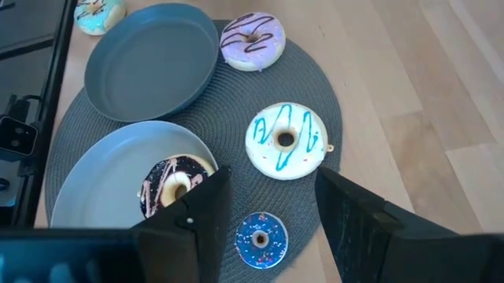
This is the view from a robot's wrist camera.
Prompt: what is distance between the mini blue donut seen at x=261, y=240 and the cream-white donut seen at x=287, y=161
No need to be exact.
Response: approx. 8 cm

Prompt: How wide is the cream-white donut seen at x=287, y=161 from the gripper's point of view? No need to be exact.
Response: approx. 8 cm

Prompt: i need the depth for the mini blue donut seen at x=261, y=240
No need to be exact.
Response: approx. 23 cm

